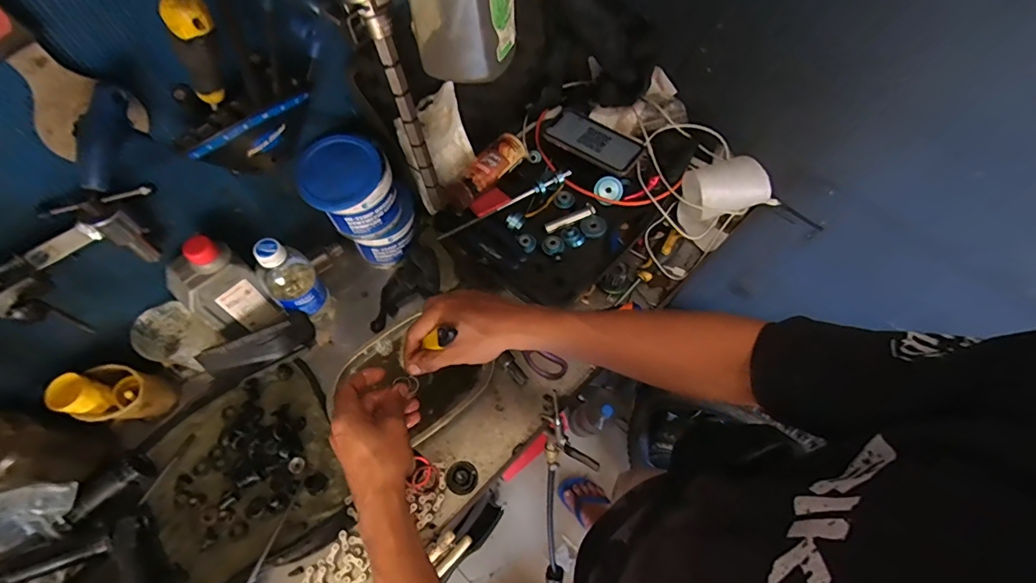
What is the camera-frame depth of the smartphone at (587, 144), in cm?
72.5
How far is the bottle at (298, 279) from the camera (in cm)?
61.4
